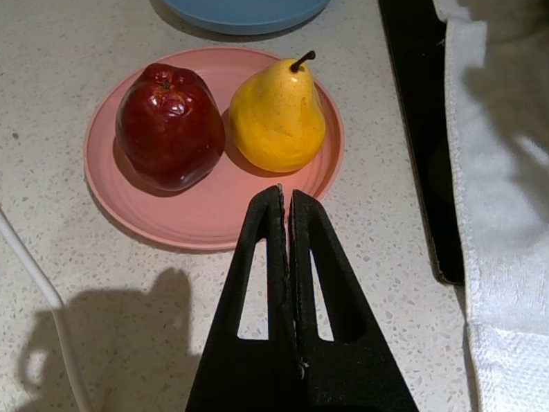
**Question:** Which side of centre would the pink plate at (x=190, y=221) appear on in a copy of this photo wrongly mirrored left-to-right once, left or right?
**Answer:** right

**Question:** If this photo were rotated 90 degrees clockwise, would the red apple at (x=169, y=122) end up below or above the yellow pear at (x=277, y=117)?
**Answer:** above

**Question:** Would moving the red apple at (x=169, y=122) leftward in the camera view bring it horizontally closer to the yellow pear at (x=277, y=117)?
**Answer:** no

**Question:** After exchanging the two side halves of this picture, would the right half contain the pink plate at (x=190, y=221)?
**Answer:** yes

